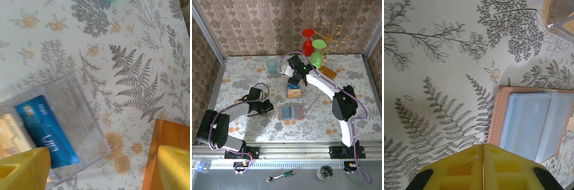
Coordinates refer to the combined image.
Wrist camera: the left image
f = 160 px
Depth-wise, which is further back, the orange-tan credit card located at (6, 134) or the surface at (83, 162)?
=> The surface at (83, 162).
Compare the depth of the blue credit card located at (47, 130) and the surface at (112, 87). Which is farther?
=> The surface at (112, 87).
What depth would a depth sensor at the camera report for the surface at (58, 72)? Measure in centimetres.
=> 21.8 centimetres.
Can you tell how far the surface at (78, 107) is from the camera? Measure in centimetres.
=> 22.9 centimetres.
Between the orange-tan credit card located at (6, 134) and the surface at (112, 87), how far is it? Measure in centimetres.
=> 16.0 centimetres.
